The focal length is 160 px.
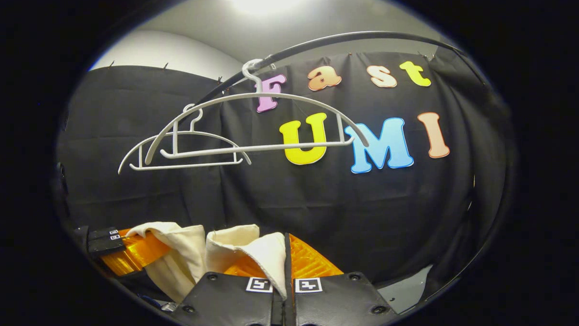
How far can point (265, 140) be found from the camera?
3.251 ft

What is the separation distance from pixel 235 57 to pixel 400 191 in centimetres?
306.5

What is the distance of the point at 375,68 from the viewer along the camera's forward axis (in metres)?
0.730

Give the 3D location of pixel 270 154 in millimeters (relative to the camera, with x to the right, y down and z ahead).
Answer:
(-115, -62, 937)

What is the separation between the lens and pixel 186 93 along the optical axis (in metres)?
0.915

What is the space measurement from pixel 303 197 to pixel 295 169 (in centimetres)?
18.2

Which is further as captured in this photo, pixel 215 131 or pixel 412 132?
pixel 215 131

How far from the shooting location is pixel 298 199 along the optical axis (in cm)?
83.2

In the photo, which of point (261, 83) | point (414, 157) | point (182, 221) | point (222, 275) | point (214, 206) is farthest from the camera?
point (214, 206)

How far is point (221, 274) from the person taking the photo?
6.0 centimetres

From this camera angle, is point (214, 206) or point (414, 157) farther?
point (214, 206)

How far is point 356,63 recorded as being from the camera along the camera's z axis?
793mm

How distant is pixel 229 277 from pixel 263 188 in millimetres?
875

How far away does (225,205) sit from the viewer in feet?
3.280

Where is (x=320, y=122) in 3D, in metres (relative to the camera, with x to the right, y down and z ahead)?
(0.183, -0.266, 0.859)

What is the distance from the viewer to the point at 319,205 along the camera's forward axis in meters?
0.784

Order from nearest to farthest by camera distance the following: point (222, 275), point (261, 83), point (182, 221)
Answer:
1. point (222, 275)
2. point (261, 83)
3. point (182, 221)

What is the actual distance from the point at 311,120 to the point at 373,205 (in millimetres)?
645

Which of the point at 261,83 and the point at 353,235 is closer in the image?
the point at 261,83

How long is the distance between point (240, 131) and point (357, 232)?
106.7 cm

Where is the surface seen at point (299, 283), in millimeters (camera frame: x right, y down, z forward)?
(6, 73, 59)

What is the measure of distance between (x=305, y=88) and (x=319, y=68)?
0.238m

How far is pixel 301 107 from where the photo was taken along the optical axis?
36.16 inches
